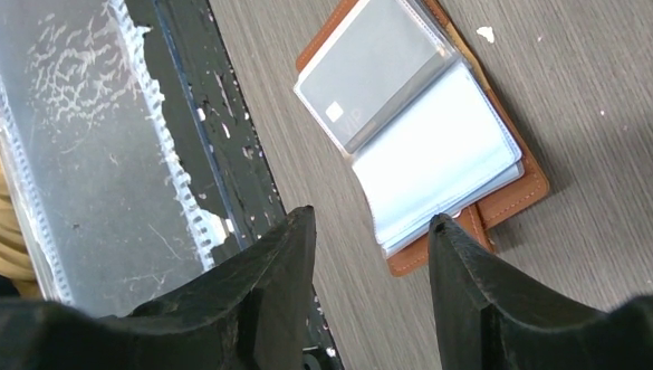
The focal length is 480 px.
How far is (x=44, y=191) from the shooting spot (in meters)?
0.684

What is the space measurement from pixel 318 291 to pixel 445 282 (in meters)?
0.260

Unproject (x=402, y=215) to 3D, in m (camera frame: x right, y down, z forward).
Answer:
(0.041, 0.016, 0.257)

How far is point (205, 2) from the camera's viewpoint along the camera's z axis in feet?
1.239

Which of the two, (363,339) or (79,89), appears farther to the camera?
(79,89)

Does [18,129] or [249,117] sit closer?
[249,117]

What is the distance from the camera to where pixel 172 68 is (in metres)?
0.420

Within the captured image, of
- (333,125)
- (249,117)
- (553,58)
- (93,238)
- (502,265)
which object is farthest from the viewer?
(93,238)

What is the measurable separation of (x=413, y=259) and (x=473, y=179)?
0.060 metres

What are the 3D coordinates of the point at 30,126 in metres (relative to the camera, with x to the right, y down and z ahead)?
(-0.385, -0.077, 0.672)

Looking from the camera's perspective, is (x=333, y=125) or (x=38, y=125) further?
(x=38, y=125)

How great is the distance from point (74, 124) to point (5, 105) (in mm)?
225

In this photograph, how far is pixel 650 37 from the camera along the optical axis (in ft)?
0.601

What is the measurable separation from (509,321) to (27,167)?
78.2 cm

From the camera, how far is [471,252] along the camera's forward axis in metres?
0.104

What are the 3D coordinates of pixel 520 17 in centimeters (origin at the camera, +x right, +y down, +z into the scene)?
(9.3, -8.0, 21.8)

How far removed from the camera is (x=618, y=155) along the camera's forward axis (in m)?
0.201

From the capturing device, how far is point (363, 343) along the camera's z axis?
33.5 cm

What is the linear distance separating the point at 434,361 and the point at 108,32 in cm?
41.9

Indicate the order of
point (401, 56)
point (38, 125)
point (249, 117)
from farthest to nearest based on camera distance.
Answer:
1. point (38, 125)
2. point (249, 117)
3. point (401, 56)

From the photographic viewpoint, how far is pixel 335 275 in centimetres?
34.0

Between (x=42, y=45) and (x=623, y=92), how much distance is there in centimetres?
62.0

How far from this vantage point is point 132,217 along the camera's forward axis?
52.1 cm
